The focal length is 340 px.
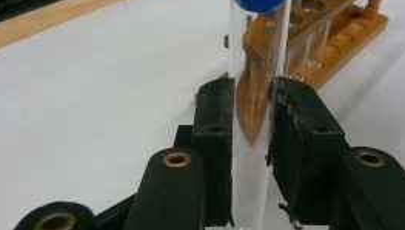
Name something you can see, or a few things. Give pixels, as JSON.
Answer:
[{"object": "wooden rack", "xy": [348, 11]}, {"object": "clear test tube", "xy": [257, 65]}]

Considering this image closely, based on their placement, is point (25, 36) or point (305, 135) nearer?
point (305, 135)

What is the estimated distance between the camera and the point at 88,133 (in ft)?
0.906

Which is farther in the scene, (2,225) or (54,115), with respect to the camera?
(54,115)

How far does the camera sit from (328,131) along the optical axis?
7.1 cm

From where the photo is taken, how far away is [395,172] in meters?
0.066

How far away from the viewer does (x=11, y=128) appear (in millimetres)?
283

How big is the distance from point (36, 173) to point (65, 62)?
13.5 centimetres

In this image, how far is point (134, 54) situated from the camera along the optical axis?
0.349 metres

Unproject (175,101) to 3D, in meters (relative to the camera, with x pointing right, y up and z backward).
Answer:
(-0.024, 0.013, -0.299)

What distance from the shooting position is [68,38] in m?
0.376

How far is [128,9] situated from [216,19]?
0.112 m

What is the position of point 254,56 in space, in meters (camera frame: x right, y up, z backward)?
(0.011, 0.012, -0.069)

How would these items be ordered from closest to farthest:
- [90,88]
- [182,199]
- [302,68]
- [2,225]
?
[182,199] < [2,225] < [302,68] < [90,88]

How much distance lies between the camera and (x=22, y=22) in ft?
1.446

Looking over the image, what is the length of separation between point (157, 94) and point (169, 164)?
0.238m

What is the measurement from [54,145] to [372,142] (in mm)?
249

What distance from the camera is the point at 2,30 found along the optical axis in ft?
1.412
